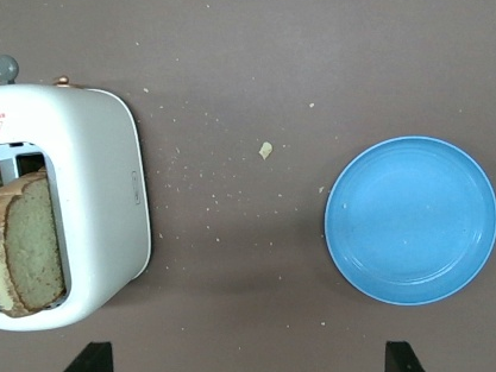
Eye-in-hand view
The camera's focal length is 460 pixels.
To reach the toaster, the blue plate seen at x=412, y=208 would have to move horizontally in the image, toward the left.
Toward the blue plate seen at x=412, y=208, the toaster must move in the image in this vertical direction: down.
